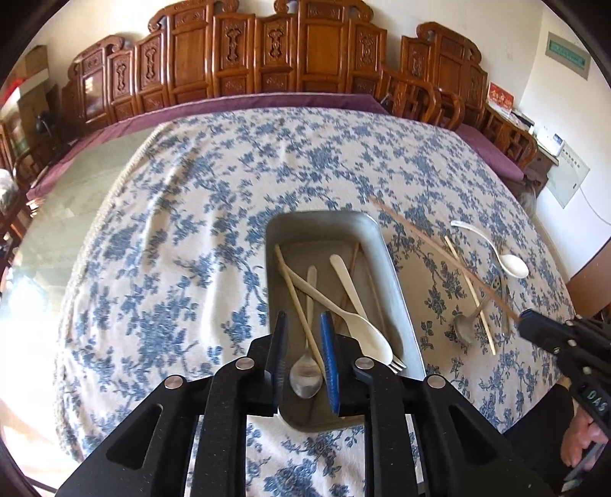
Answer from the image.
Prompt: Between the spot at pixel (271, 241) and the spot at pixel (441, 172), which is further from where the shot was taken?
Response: the spot at pixel (441, 172)

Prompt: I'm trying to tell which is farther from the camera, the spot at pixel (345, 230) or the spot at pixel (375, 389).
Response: the spot at pixel (345, 230)

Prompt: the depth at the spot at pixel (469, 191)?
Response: 411 millimetres

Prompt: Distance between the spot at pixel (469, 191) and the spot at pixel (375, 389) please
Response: 523 millimetres

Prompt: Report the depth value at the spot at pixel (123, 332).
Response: 205 millimetres

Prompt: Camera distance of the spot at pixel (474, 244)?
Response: 320 millimetres

